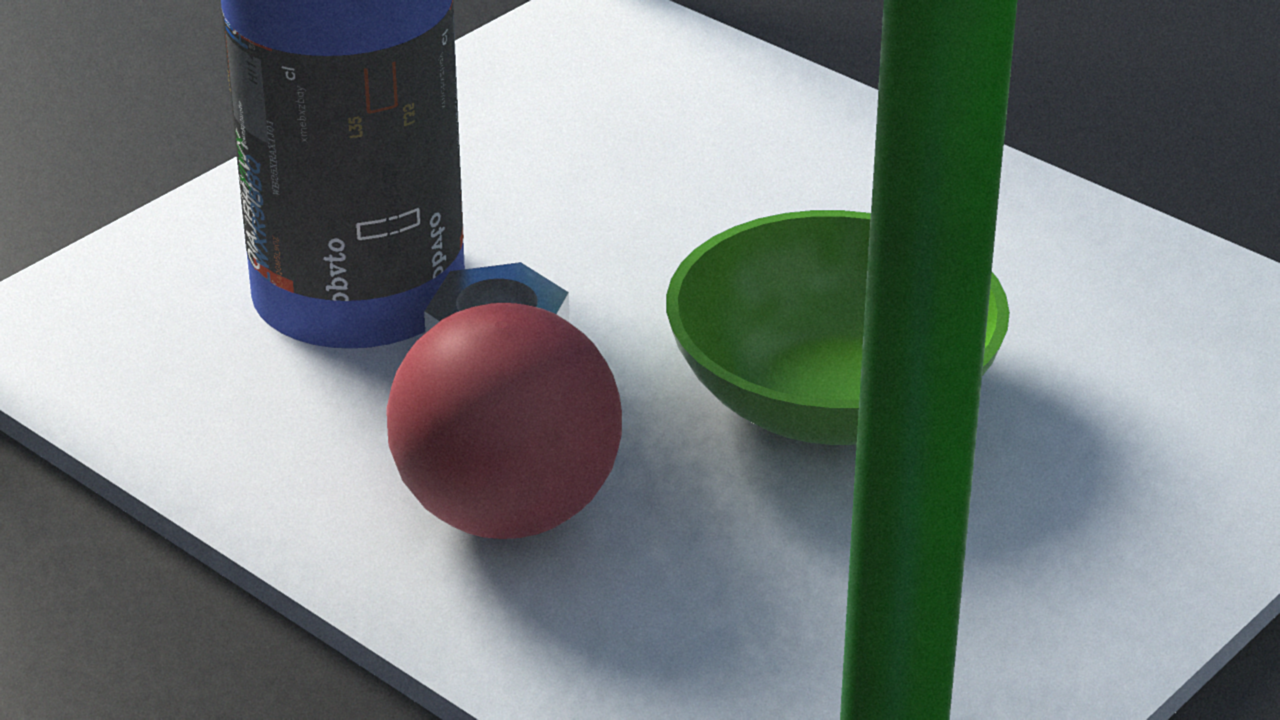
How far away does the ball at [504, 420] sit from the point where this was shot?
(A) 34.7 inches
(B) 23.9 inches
B
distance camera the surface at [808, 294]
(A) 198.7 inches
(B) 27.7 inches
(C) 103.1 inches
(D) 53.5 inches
B
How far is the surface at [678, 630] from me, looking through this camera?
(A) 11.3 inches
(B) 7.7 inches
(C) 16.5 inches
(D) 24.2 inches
D
